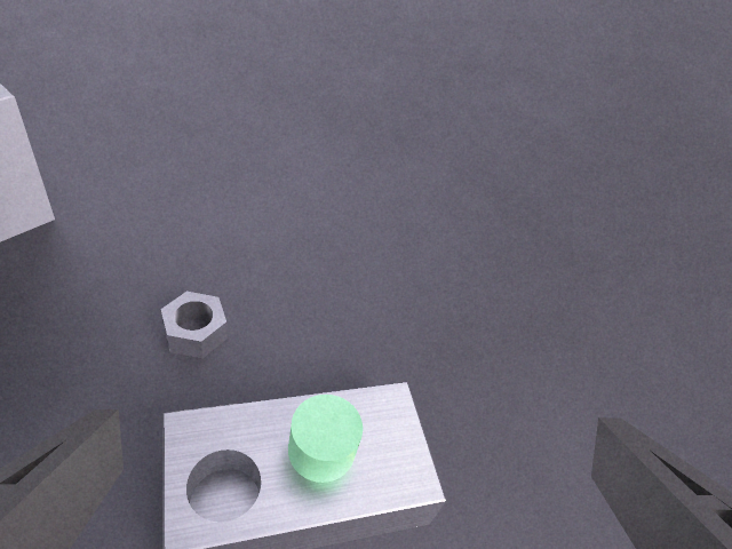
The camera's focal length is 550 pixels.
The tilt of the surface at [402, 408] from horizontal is 0 deg.
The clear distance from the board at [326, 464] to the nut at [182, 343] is 3 cm.
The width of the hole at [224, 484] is 2 cm.
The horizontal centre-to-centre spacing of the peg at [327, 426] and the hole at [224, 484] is 3 cm.
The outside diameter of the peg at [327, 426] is 2 cm.
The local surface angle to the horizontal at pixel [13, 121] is 90 deg.
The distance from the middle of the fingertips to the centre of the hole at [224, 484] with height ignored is 3 cm.
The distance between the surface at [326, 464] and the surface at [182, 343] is 7 cm.
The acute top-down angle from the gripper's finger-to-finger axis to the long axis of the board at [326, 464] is 14 deg.
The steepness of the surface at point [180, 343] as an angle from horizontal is 89 deg.
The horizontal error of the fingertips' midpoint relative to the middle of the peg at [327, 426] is 2 cm.
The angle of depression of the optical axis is 46 deg.
